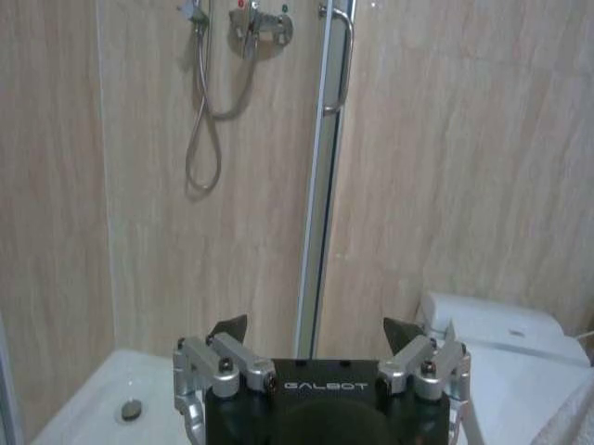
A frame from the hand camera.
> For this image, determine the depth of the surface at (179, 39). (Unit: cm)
~105.4 cm
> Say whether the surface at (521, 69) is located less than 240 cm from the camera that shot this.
Yes
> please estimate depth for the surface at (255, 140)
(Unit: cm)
~111.2 cm
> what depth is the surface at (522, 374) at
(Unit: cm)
~84.1 cm
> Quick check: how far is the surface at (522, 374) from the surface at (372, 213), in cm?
~57.4 cm
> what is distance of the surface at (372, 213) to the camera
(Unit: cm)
~114.1 cm
